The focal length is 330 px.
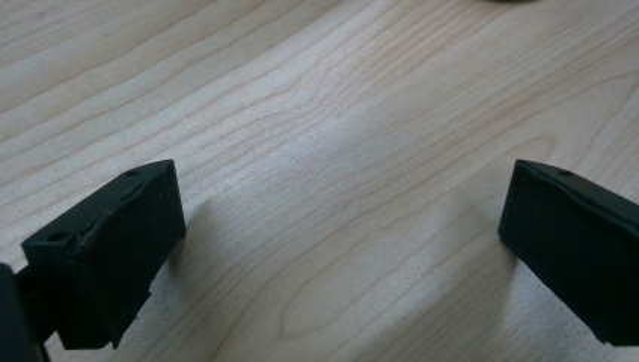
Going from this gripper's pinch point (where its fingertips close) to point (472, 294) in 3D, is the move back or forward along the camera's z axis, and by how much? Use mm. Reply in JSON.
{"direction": "back", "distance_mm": 20}

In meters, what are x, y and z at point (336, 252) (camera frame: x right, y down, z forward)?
(0.005, 0.021, 0.096)

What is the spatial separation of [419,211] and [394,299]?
27mm

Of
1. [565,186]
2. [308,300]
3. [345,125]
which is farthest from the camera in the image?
[345,125]

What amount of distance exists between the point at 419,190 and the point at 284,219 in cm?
4.3

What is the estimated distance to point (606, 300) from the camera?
0.200 ft

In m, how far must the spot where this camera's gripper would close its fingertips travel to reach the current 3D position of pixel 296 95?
0.037

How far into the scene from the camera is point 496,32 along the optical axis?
0.418 ft

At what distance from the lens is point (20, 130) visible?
10.9 centimetres

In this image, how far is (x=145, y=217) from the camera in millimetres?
70

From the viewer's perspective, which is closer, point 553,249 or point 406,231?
point 553,249

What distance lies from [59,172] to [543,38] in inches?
7.08

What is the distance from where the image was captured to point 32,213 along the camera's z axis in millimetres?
99

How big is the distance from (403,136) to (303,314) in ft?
0.211

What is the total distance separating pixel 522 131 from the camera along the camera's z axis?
0.111m

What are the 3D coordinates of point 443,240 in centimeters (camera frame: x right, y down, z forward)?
(3.7, 1.8, 9.7)

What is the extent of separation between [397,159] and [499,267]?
0.044m

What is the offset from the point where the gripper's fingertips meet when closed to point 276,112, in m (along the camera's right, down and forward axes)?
(-0.025, -0.026, 0.001)

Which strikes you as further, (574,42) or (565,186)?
(574,42)

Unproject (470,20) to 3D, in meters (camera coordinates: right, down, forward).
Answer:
(0.060, -0.064, 0.130)

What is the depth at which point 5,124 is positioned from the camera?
4.31 inches

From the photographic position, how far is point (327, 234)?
0.320ft

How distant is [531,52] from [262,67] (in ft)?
0.335

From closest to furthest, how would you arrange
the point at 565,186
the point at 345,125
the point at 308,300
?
the point at 565,186 → the point at 308,300 → the point at 345,125

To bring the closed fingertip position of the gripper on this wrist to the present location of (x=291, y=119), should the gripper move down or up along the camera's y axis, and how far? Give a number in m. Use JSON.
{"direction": "up", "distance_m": 0.023}

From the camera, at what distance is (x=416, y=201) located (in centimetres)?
10.2
